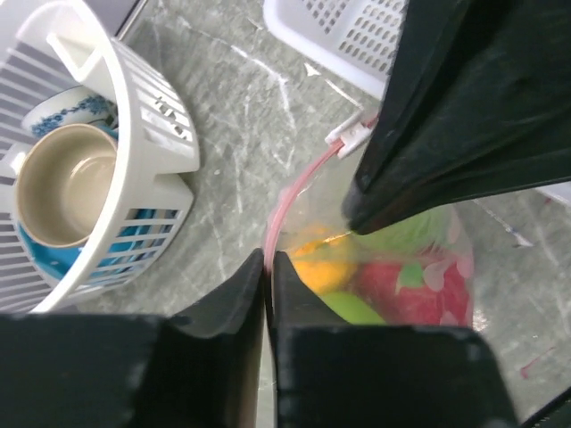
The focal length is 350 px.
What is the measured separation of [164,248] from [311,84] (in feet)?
0.956

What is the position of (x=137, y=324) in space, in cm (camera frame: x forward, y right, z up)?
(3.5, -1.5, -1.1)

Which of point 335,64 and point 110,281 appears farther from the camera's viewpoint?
point 110,281

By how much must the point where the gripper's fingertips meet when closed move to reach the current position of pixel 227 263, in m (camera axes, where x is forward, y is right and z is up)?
(0.309, -0.068, -0.044)

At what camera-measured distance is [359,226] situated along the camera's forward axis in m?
0.125

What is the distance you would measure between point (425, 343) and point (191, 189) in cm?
47.7

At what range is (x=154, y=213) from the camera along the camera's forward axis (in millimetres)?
407

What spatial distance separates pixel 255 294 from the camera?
102mm

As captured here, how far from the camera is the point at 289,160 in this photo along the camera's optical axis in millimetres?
433

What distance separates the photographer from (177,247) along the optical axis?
48.8cm

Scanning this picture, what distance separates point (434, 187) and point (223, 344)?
0.082m

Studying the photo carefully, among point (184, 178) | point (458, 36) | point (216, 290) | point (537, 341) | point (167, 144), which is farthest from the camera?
point (184, 178)

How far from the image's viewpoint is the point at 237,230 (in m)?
0.455

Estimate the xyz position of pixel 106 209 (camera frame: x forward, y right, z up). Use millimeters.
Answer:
(324, -166, 7)

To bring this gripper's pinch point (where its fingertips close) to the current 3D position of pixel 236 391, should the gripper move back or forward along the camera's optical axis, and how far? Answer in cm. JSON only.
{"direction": "back", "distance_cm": 7.1}

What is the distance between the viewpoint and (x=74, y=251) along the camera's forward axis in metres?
0.437

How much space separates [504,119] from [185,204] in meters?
0.426

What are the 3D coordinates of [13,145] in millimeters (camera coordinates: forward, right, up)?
(536, -420, 110)

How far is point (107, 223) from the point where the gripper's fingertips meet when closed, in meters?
0.238

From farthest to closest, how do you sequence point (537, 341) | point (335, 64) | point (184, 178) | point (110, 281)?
point (184, 178) > point (110, 281) > point (537, 341) > point (335, 64)

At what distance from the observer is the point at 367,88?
297mm

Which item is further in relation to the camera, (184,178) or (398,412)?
(184,178)

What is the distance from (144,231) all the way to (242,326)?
1.197ft

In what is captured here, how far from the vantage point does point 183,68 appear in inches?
19.73

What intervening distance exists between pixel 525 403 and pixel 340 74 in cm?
35.6

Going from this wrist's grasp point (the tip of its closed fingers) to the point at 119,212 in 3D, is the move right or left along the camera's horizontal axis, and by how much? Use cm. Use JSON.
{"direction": "left", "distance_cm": 15.3}

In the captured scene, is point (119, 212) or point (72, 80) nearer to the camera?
point (119, 212)
